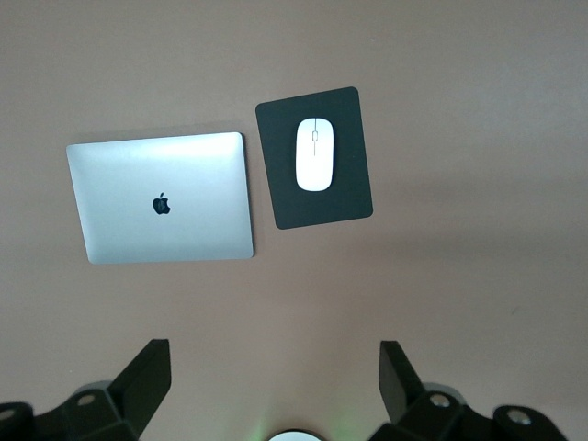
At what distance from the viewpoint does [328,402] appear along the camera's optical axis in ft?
2.220

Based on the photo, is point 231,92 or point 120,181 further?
point 120,181

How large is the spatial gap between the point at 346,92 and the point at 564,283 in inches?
19.04

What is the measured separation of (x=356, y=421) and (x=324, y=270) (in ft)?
1.027

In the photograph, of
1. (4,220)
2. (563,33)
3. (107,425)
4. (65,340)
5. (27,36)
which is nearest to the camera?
(107,425)

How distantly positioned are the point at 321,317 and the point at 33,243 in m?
0.541

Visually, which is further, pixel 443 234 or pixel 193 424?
pixel 193 424

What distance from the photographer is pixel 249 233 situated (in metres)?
0.604

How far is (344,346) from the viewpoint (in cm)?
64.8

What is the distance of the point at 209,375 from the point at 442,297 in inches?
17.97

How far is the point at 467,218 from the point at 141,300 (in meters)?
0.592

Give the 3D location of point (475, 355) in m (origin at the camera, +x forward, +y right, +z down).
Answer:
(0.634, 0.321, 0.235)

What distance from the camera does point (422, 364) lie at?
2.117ft

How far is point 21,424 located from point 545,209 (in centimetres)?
67.6

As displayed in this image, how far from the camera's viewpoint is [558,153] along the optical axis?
550mm

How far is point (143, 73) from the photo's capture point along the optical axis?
56.6 centimetres

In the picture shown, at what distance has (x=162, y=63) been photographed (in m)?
0.561

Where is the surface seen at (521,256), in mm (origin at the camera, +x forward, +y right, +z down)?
(589, 375, 54)

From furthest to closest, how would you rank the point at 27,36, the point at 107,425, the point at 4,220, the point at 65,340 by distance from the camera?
1. the point at 65,340
2. the point at 4,220
3. the point at 27,36
4. the point at 107,425

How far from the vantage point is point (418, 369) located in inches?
25.51

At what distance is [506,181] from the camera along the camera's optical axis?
0.564m

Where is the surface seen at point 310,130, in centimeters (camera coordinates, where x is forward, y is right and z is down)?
(55.0, 2.2, -14.6)
